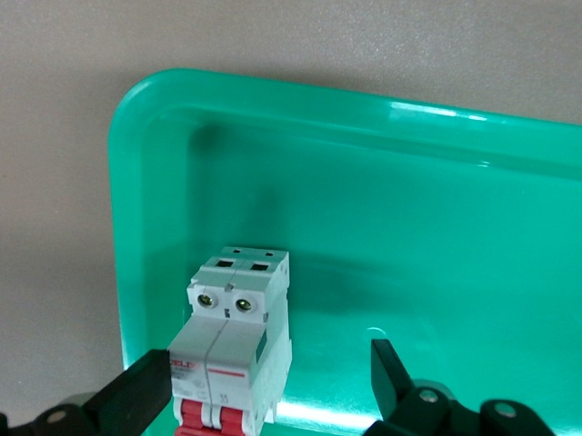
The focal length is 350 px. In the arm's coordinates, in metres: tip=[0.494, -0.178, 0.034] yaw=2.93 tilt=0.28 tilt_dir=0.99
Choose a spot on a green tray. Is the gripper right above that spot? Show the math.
Green tray: at (436, 226)
Spot straight below the gripper: (269, 347)
Gap right in the picture ≈ 0.079 m
Gap up in the picture ≈ 0.049 m
Picture right, in the arm's axes = (cos(yaw), sin(yaw)) = (cos(2.93), sin(2.93)) = (-0.978, 0.210)
Picture up, in the arm's axes = (-sin(yaw), cos(yaw)) = (-0.210, -0.978)
Move = gap right * picture right + gap up * picture up = 0.079 * (-0.978, 0.210) + 0.049 * (-0.210, -0.978) = (-0.088, -0.031) m
New position = tip + move = (0.494, -0.178) + (-0.088, -0.031) = (0.406, -0.209) m
Length of the move = sqrt((-0.088)^2 + (-0.031)^2) = 0.093 m
Lined up (within 0.02 m)? 0.093 >= 0.02, so no
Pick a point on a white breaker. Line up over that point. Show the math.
White breaker: at (233, 353)
Spot straight below the gripper: (269, 347)
Gap right in the picture ≈ -0.011 m
Gap up in the picture ≈ 0.016 m
Picture right, in the arm's axes = (cos(yaw), sin(yaw)) = (cos(2.93), sin(2.93)) = (-0.978, 0.210)
Picture up, in the arm's axes = (-sin(yaw), cos(yaw)) = (-0.210, -0.978)
Move = gap right * picture right + gap up * picture up = -0.011 * (-0.978, 0.210) + 0.016 * (-0.210, -0.978) = (0.007, -0.018) m
New position = tip + move = (0.494, -0.178) + (0.007, -0.018) = (0.501, -0.196) m
Length of the move = sqrt(0.007^2 + (-0.018)^2) = 0.019 m
Lined up already (within 0.02 m)? 0.019 < 0.02, so yes
